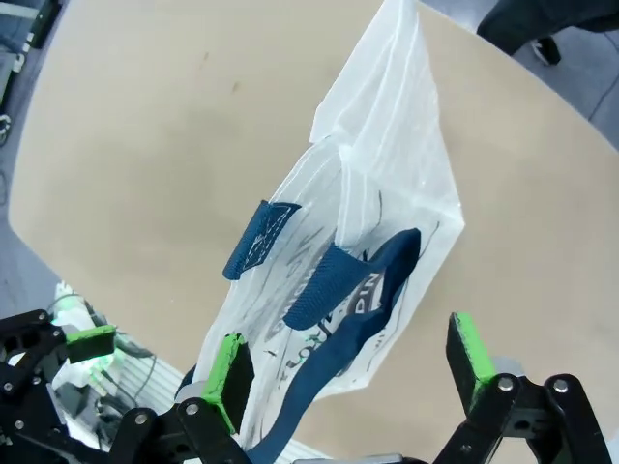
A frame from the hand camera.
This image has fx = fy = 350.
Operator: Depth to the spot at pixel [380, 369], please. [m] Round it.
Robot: I'd say 0.43 metres.
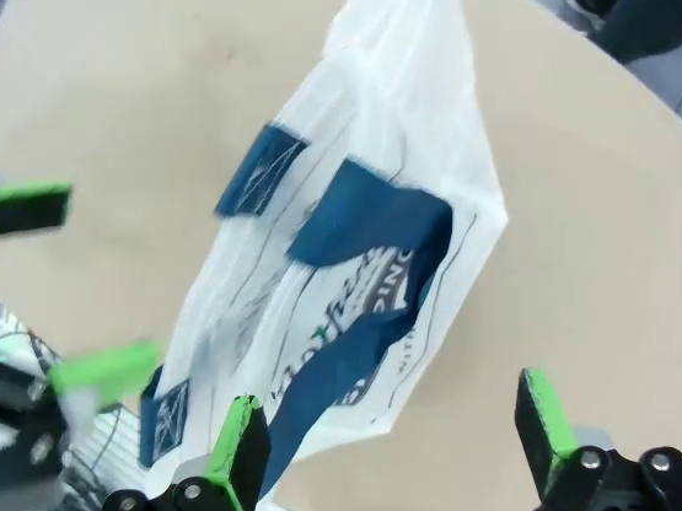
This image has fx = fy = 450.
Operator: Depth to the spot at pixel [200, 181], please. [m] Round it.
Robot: I'd say 0.41 metres.
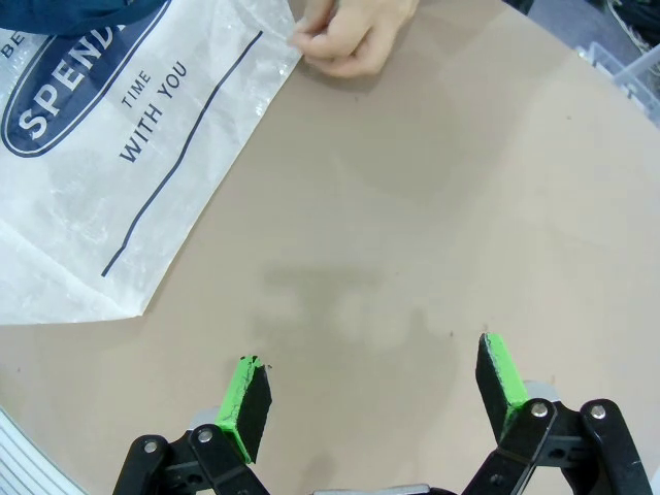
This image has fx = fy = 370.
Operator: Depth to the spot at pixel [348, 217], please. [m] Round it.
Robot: I'd say 0.25 metres.
